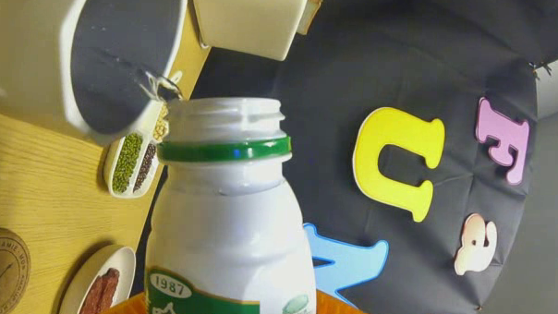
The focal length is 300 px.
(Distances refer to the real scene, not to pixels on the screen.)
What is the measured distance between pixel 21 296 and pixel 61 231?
0.096 m

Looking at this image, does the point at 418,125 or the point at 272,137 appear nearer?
the point at 272,137

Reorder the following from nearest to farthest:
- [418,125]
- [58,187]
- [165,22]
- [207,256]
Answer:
[207,256] < [165,22] < [58,187] < [418,125]

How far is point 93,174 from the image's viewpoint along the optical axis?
299 millimetres

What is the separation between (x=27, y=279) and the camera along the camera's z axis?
177 millimetres

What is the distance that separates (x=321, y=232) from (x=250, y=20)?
577mm

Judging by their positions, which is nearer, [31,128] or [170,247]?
[170,247]

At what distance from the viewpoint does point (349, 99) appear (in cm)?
79.8

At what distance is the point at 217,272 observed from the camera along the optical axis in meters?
0.073

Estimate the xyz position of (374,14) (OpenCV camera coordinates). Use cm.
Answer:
(32.7, -53.1, 85.6)

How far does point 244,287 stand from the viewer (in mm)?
73

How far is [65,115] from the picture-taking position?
6.1cm

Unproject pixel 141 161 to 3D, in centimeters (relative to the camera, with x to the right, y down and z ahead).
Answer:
(-19.6, 0.6, 40.5)

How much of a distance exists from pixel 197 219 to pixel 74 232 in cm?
29.6

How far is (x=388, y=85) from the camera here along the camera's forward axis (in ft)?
2.741

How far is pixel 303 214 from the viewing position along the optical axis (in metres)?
0.734

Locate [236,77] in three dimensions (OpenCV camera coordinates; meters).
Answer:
(-0.102, -0.230, 0.728)

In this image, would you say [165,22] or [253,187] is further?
[165,22]

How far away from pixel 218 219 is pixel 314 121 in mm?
709

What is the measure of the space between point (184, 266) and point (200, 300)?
0.47 inches

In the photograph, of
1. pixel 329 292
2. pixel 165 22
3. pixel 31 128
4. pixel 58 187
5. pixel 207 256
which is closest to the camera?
pixel 207 256

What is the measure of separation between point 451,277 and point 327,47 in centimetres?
93.6

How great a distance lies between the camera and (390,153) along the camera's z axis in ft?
2.683
